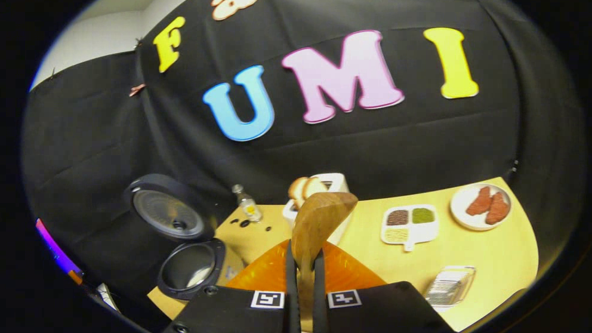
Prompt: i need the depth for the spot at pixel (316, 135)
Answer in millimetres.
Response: 671mm

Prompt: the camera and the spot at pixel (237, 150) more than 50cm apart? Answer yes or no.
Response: Yes

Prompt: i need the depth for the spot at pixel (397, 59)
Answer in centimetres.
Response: 44.5cm

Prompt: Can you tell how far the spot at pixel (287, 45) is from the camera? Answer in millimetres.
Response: 529mm

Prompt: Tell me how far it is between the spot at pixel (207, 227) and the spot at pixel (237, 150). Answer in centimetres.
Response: 47.9cm

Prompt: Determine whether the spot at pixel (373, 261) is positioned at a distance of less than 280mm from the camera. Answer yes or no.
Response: No

